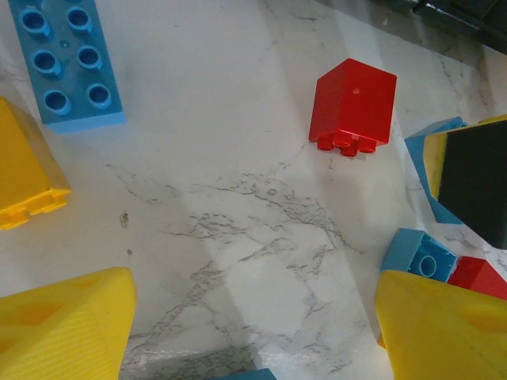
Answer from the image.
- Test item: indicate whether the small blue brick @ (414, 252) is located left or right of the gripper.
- right
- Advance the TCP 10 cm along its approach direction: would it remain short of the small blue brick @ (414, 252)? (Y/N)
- N
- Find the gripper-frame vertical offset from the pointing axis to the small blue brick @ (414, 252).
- down 4.7 cm
